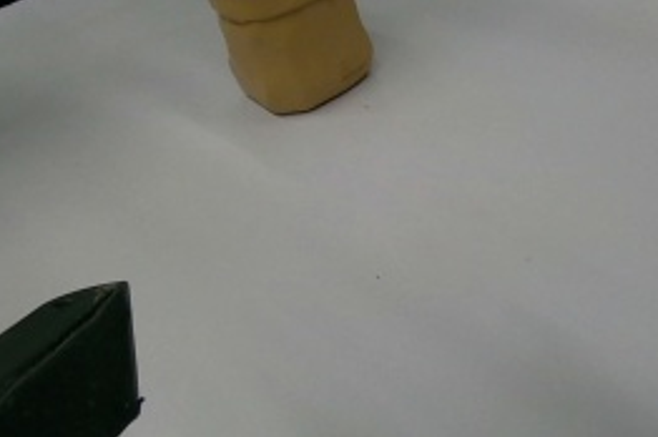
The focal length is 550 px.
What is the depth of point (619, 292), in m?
0.197
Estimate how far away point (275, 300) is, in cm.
22.8
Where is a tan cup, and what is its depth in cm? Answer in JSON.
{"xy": [297, 38], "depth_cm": 28.7}
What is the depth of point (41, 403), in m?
0.066
